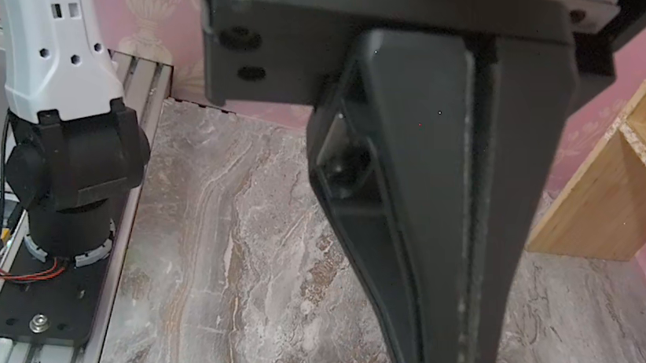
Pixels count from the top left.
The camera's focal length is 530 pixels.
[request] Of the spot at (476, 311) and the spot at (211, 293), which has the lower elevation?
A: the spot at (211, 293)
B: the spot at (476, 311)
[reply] A
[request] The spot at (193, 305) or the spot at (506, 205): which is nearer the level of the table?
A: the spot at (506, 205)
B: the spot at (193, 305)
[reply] B
